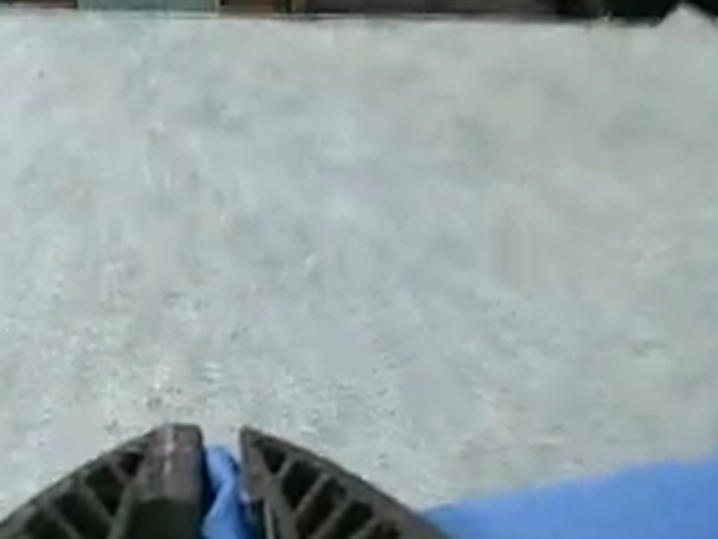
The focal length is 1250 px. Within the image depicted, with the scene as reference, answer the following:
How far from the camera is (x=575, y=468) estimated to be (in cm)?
39.6

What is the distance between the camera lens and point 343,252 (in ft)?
1.434

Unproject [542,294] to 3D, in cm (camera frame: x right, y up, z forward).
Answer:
(6.3, -0.8, 43.4)

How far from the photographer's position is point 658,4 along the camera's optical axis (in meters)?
1.652

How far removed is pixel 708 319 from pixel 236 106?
187 mm

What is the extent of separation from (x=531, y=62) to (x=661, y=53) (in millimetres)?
54

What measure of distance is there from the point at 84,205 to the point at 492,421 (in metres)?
0.160

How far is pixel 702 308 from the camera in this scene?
0.437 m

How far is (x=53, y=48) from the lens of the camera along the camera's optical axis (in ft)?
1.585

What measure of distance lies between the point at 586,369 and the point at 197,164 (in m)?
0.155

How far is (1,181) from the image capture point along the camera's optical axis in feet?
1.449

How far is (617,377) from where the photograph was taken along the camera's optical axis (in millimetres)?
418

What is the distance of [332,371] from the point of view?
40.8 cm

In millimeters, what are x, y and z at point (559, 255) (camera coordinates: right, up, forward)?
(70, 5, 445)

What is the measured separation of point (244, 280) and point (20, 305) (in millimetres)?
75

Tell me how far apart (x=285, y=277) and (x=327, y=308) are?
0.060 ft

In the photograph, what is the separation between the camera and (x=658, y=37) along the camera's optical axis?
517 millimetres

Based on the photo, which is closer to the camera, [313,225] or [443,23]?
[313,225]

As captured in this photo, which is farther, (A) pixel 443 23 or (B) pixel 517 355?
(A) pixel 443 23

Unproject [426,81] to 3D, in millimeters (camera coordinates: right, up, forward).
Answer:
(26, 73, 491)
